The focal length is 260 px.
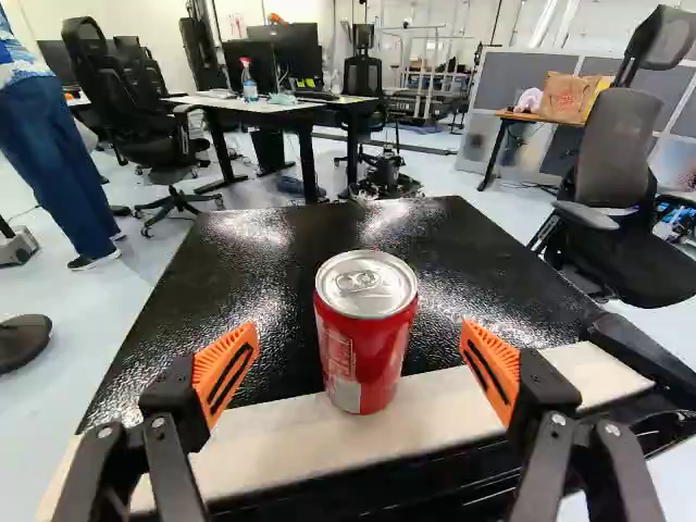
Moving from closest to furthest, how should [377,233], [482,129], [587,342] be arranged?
[587,342] < [377,233] < [482,129]

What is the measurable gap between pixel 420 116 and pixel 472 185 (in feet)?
10.273

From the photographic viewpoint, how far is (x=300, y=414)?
0.179 metres

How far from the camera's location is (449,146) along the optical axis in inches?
166.05

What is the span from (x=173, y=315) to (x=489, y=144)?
356.2 centimetres

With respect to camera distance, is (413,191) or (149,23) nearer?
(413,191)

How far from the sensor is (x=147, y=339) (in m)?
0.221

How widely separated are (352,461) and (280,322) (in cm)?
13.0

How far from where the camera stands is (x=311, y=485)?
0.495ft

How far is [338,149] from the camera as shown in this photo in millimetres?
3963

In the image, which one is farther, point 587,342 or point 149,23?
point 149,23

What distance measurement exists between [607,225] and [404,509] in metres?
1.080

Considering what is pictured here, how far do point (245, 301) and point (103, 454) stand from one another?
176 mm

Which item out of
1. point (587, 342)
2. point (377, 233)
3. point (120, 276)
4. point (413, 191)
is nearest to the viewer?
point (587, 342)

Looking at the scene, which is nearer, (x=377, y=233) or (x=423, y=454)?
(x=423, y=454)

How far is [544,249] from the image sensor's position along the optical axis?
47.08 inches

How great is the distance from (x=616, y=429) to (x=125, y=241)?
7.933 ft

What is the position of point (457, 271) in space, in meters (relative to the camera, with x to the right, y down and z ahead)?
(0.120, 0.001, 0.315)

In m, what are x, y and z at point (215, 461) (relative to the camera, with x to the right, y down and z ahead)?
(-0.087, 0.116, 0.155)

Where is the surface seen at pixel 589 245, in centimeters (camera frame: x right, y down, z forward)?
(91.4, -10.0, 101.5)

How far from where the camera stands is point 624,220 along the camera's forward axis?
121.1cm

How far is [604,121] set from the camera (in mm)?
975

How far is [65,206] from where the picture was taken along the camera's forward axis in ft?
4.384
